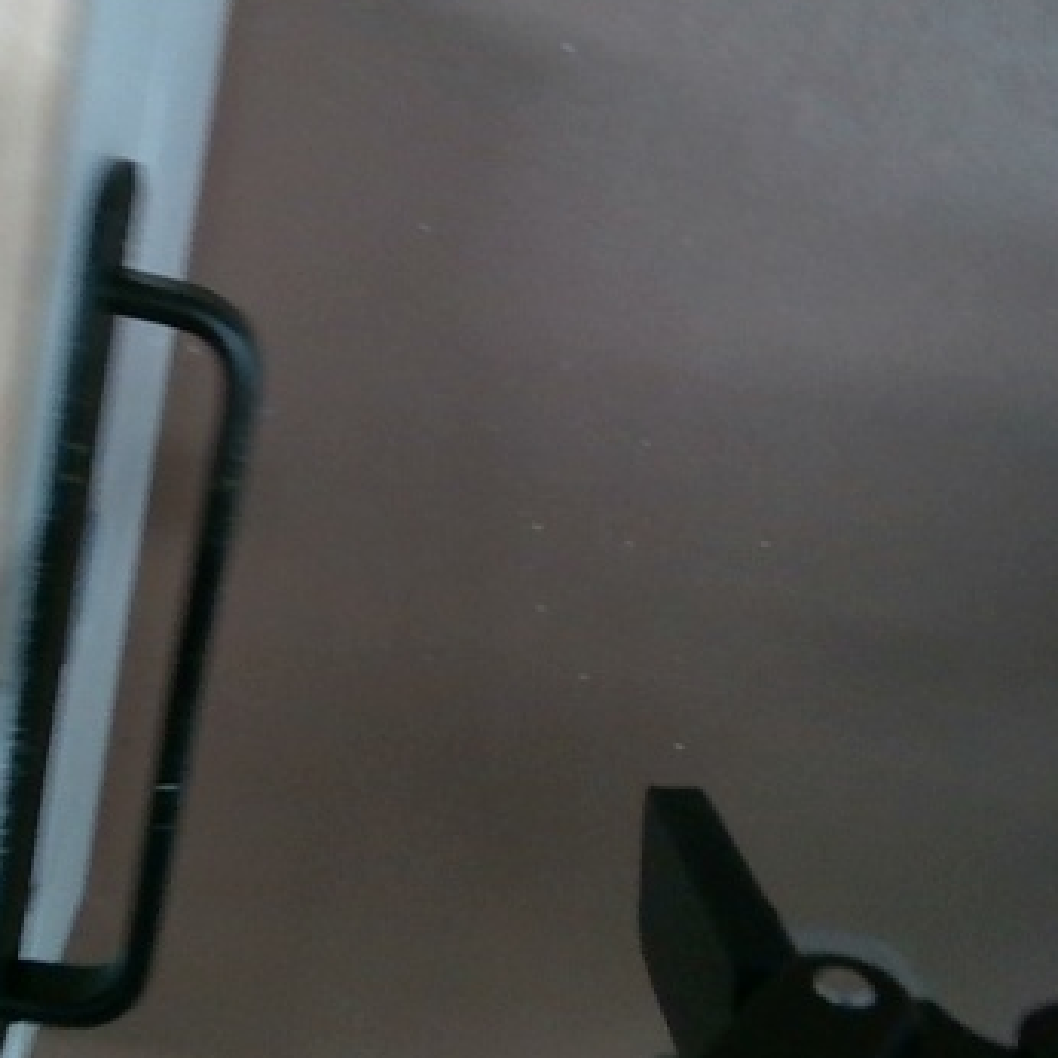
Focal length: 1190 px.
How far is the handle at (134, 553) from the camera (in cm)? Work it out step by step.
True span ≈ 14.6 cm
Endpoints: (56, 1025), (179, 283)
Span in pixels = √((179 - 56)² + (1025 - 283)²) = 752 px
Depth = focal length · true span / span in pixels = 1190 · 14.6 / 752 = 23.1 cm
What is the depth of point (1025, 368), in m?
0.388
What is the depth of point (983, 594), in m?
0.408
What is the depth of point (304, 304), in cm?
38.1
